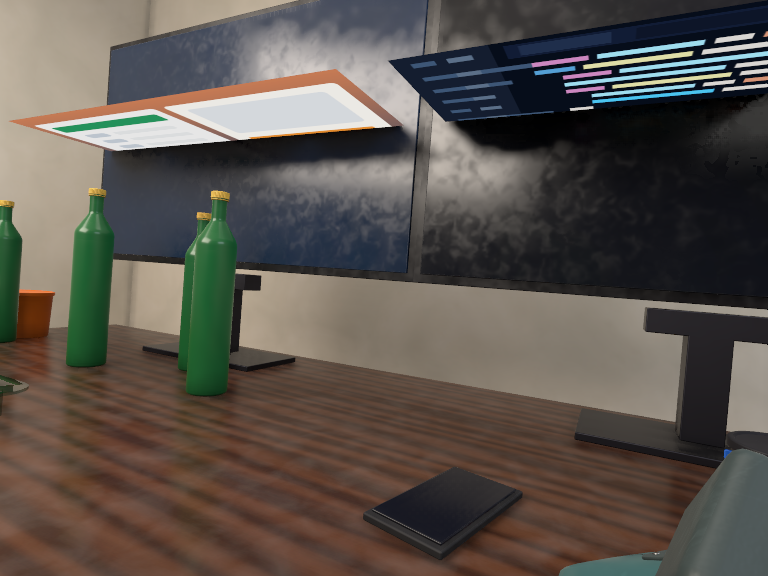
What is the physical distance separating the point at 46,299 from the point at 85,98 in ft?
5.09

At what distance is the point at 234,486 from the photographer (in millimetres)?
493

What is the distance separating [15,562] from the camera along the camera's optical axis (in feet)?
1.14

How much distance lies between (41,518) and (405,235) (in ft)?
2.38

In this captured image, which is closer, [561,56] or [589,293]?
[561,56]

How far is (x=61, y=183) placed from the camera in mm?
2262

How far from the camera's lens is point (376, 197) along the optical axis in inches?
39.16

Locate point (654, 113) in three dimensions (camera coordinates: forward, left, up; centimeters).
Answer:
(76.6, -45.0, 29.0)

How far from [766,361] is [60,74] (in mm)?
3087

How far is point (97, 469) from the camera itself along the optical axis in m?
0.51

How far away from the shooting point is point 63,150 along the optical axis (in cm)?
225.9

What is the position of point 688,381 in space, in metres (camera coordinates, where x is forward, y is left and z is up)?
(0.731, -0.483, -0.148)

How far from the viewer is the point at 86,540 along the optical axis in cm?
37.9

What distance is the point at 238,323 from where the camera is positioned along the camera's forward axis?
121.8 cm

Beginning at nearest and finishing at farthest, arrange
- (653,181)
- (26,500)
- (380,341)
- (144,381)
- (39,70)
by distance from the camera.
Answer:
(26,500) < (653,181) < (144,381) < (380,341) < (39,70)

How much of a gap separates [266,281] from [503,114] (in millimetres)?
1575

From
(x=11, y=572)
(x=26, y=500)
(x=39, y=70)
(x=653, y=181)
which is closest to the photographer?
(x=11, y=572)

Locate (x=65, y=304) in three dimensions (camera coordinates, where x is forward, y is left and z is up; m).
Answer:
(2.321, 1.606, -0.083)

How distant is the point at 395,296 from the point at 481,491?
1409mm

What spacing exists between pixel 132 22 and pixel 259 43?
1931mm

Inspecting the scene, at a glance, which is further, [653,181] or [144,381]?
[144,381]

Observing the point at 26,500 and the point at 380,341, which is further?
the point at 380,341

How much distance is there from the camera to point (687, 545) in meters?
0.06
